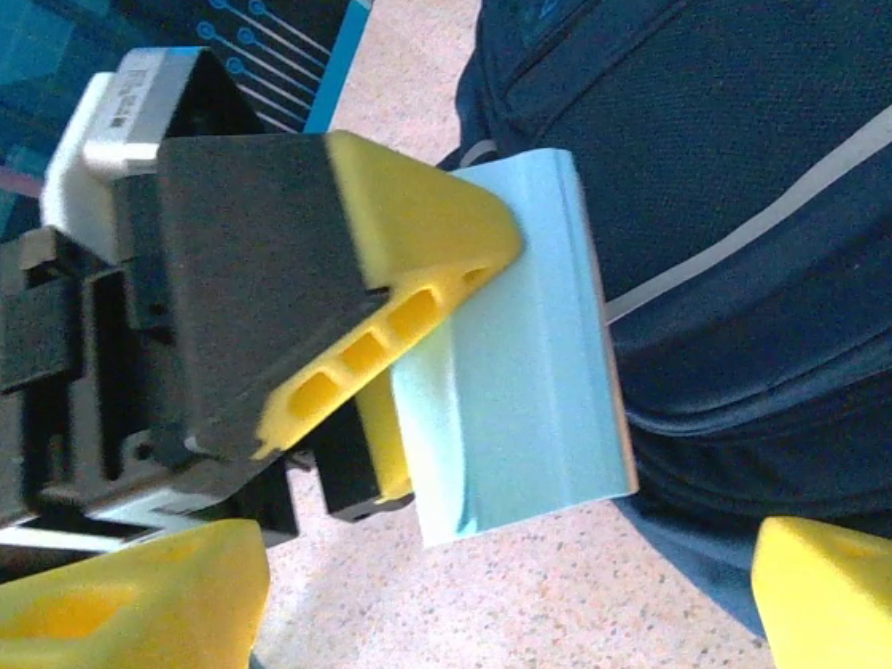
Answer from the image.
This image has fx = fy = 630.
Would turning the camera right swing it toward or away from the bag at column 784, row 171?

Toward

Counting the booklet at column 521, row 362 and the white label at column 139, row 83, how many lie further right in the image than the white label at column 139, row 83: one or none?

One

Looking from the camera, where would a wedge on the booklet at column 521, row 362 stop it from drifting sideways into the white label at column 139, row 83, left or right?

Left

